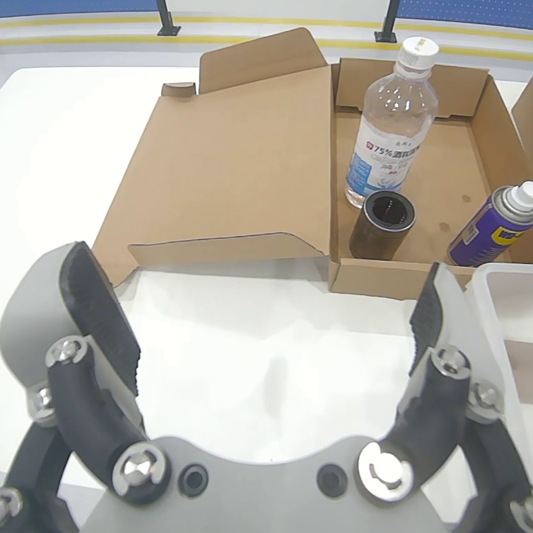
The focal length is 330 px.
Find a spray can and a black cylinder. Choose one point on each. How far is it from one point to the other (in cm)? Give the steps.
Spray can: pixel (509, 210), depth ≈ 27.9 cm
Black cylinder: pixel (387, 218), depth ≈ 33.5 cm
Gap across the image ≈ 8.7 cm
Depth gap = 33.5 − 27.9 = 5.6 cm
Distance = √(gap across the image² + depth gap²) = √(8.7² + 5.6²) = 10.3 cm
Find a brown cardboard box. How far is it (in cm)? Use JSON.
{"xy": [236, 170], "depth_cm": 39.0}
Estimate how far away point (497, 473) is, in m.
0.07
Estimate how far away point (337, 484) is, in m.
0.06
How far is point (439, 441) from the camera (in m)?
0.07
